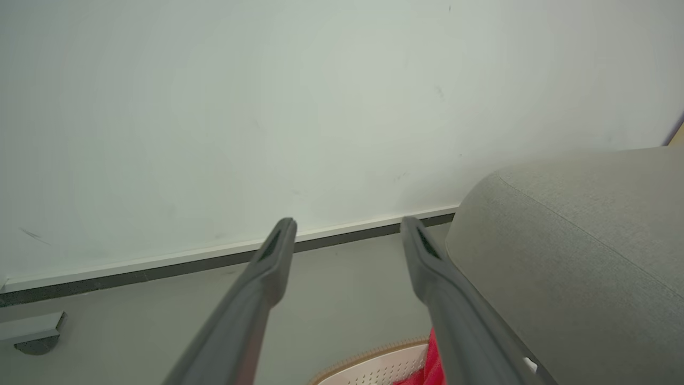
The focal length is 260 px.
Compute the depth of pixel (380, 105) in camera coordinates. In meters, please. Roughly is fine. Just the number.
0.59
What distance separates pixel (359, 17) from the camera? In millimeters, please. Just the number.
483
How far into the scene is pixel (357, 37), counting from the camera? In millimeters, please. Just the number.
501
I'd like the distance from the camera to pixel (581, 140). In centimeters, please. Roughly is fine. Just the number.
92
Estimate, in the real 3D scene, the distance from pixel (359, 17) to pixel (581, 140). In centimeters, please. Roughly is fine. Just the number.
96
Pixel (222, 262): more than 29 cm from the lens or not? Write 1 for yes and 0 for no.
1
